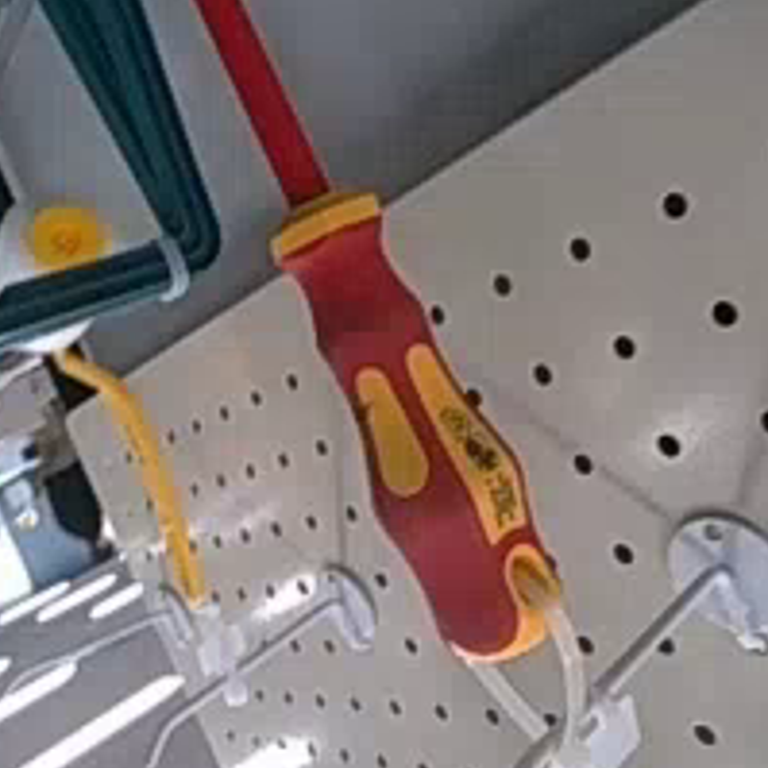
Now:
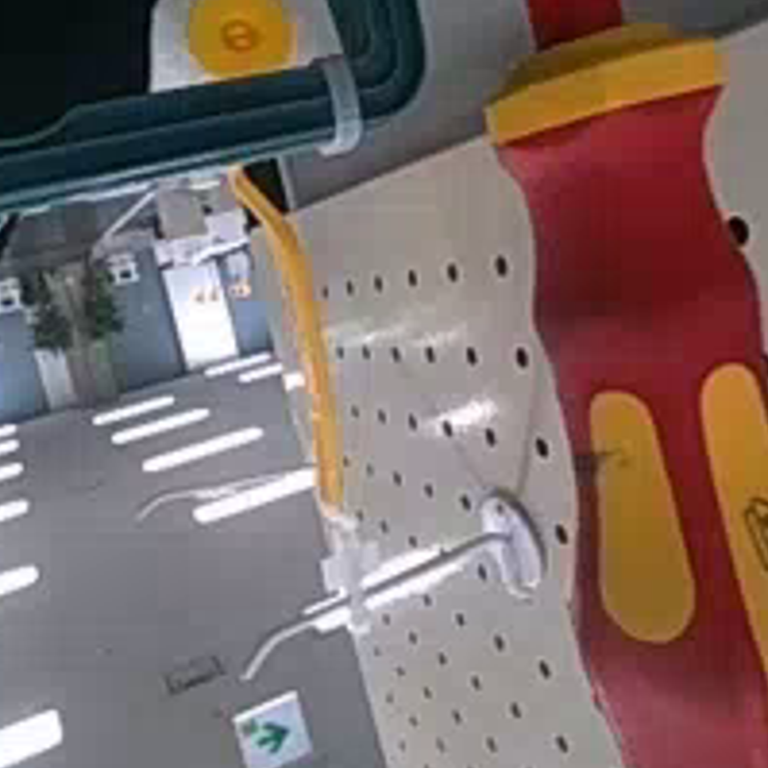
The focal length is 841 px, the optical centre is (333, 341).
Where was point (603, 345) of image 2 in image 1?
[353, 345]
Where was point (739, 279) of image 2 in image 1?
[414, 306]
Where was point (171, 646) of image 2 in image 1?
out of view
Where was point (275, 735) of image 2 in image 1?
out of view
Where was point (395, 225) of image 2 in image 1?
[203, 373]
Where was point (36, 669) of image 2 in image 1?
out of view
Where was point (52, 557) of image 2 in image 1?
out of view
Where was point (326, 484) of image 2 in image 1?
[186, 575]
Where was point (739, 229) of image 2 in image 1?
[437, 313]
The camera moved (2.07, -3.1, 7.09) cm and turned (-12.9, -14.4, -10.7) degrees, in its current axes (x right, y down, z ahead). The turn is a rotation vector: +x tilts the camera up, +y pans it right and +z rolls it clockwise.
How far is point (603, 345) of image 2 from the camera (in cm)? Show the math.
Match in image 1: (353, 345)
Lens distortion: small
Corrected for the turn = (353, 345) rotated by (12.9, 14.4, 10.7) degrees = (591, 174)
Parallax in y = 174 - 345 = -171 px
Pixels from centre = 174 - 341 = -167 px
Depth = (focal length × move down - pixels from centre × move ahead) / parallax = (841 × (-3.1) - (-167) × 7.09) / (-171) = (-2607.1 - (-1184.03)) / (-171) = -1423.07 / (-171) = 8.3 cm
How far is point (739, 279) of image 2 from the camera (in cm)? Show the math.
Match in image 1: (414, 306)
Lens distortion: small
Corrected for the turn = (414, 306) rotated by (12.9, 14.4, 10.7) degrees = (669, 142)
Parallax in y = 142 - 279 = -137 px
Pixels from centre = 142 - 341 = -199 px
Depth = (focal length × move down - pixels from centre × move ahead) / parallax = (841 × (-3.1) - (-199) × 7.09) / (-137) = (-2607.1 - (-1410.91)) / (-137) = -1196.19 / (-137) = 8.7 cm
